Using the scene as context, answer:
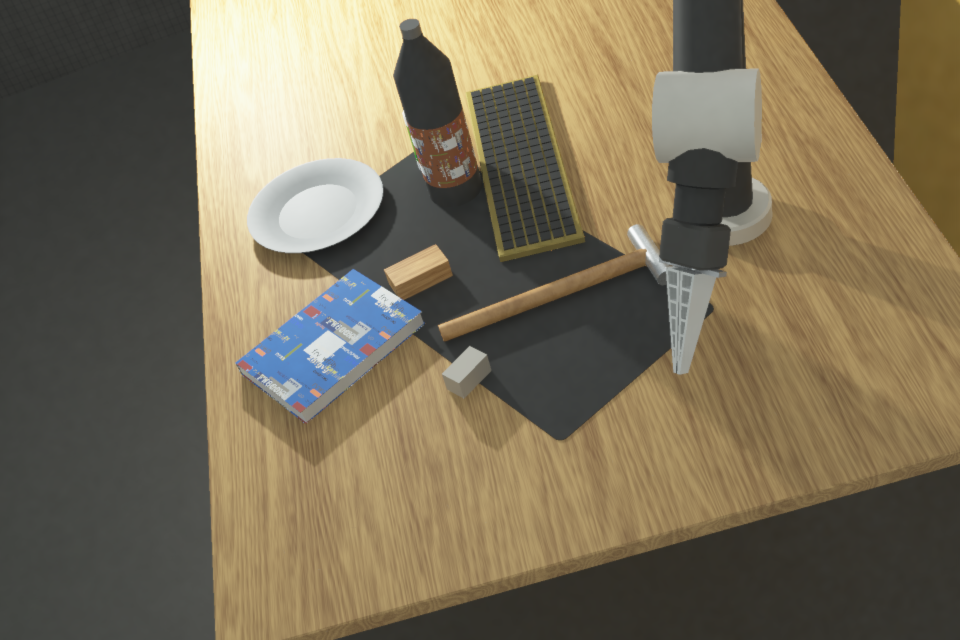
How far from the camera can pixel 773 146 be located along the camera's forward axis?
1913 millimetres

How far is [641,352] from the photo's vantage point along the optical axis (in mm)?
1675

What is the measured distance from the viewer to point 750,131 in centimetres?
125.3

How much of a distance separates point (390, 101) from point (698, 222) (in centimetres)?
101.7

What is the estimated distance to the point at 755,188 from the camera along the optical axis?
5.919 feet

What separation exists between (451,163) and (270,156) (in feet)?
1.36

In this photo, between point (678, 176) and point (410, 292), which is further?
point (410, 292)

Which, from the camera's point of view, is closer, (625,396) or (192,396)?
(625,396)

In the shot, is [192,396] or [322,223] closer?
[322,223]

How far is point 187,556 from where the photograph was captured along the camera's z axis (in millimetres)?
2698

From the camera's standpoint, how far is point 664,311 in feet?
5.64

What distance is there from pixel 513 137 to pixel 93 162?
86.35 inches

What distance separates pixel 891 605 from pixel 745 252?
35.34 inches

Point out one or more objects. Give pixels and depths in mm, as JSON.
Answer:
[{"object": "plate", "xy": [314, 205], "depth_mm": 2033}, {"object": "book", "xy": [330, 345], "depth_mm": 1769}]

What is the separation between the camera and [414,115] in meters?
1.85

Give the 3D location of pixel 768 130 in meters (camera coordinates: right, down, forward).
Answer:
(0.451, -0.296, 1.941)

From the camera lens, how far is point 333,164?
207.8 cm

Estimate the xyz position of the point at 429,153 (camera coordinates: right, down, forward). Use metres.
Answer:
(-0.077, -0.254, 1.893)
